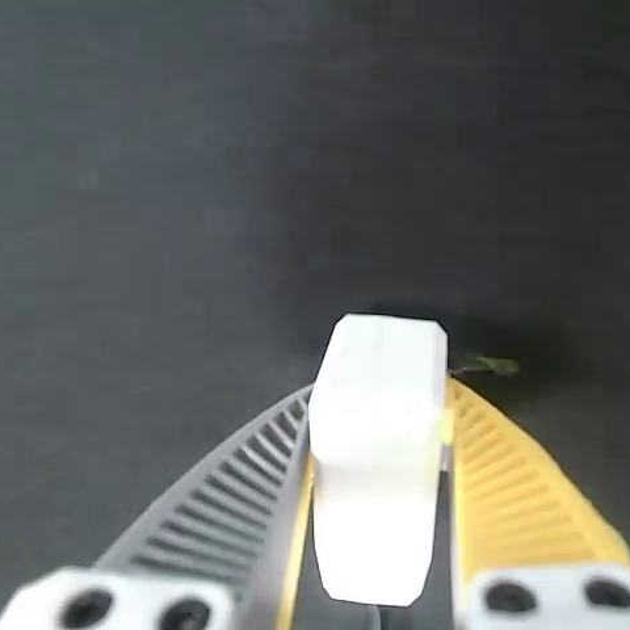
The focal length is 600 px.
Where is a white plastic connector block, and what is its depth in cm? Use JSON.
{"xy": [376, 486], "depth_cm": 10.5}
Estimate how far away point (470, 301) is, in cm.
11.5
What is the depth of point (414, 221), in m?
0.112
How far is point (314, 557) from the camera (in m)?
0.145
